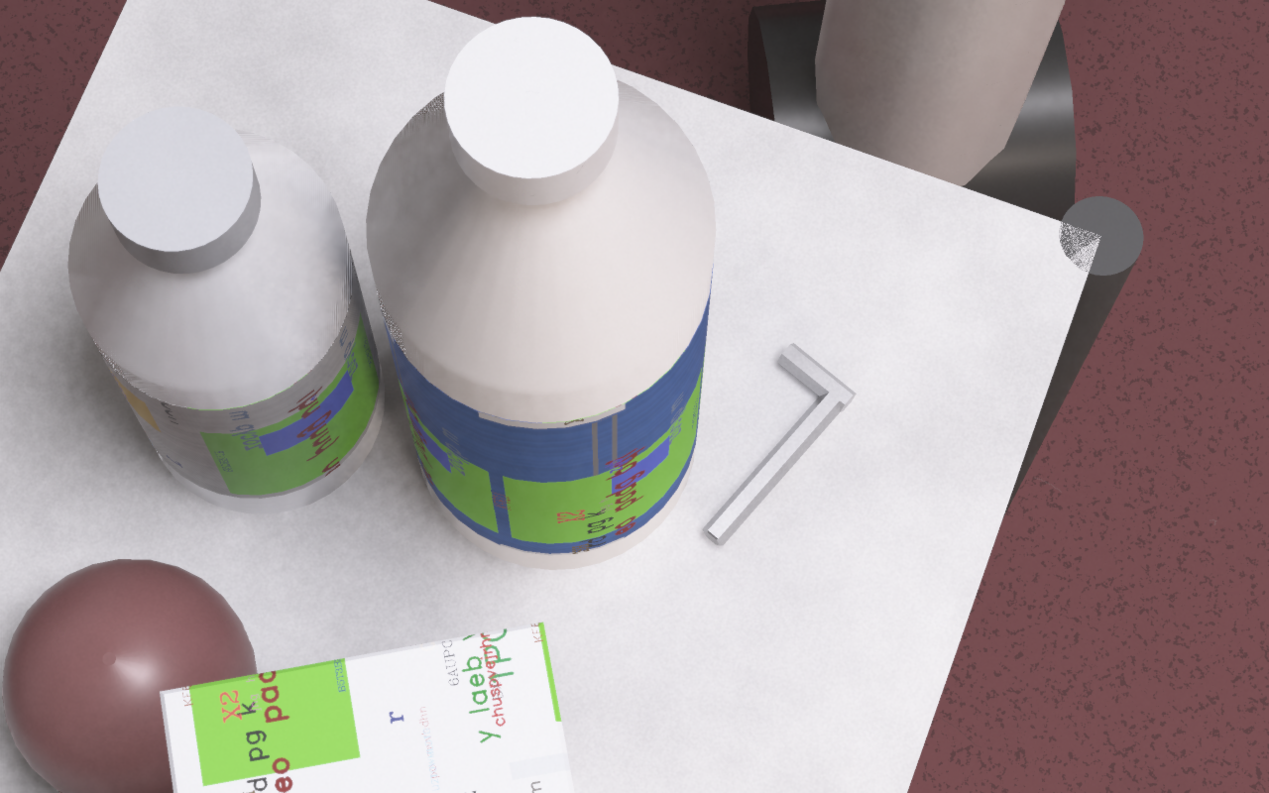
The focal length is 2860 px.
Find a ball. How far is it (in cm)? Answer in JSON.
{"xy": [114, 671], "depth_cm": 61.6}
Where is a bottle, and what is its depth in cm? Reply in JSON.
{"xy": [228, 310], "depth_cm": 57.4}
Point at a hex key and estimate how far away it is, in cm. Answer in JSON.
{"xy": [787, 445], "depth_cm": 68.5}
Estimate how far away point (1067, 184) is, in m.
1.067
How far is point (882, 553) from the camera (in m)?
0.683
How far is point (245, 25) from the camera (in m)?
0.722
